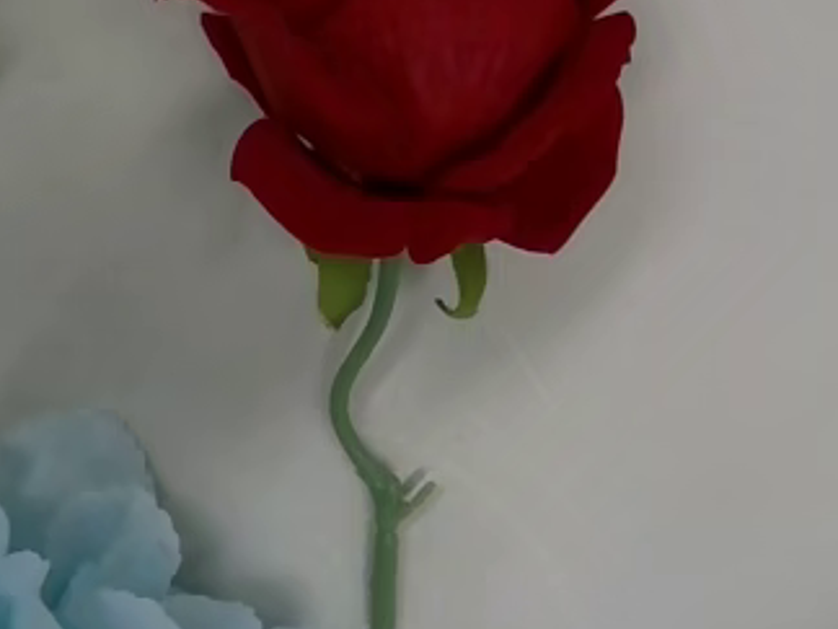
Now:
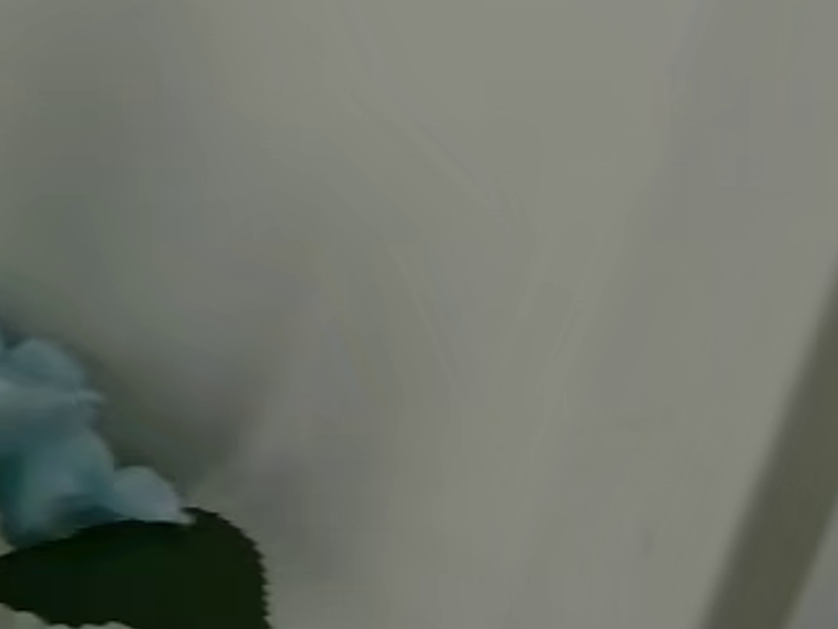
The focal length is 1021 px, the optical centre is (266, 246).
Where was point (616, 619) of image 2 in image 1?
out of view
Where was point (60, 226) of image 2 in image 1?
[239, 430]
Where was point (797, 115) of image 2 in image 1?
out of view
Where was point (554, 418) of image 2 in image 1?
out of view
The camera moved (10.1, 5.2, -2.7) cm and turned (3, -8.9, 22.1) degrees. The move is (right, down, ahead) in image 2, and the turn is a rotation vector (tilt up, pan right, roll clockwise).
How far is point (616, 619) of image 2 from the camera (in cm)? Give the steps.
In image 1: out of view, so can't triangulate
Depth ≈ 24.9 cm
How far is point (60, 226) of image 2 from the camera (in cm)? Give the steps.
In image 1: (239, 430)
Lens distortion: small
Without the rotation = (239, 430) rotated by (-3, 8.9, -22.1) degrees = (479, 453)
Shift in x = 479 − 60 = 419 px
Pixels from centre = 479 − 266 = 213 px
Depth = (focal length × move right − pixels from centre × move ahead) / shift = (1021 × 10.1 − 213 × (-2.7)) / 419 = (10312.1 − (-575.1)) / 419 = 10887.2 / 419 = 26.0 cm
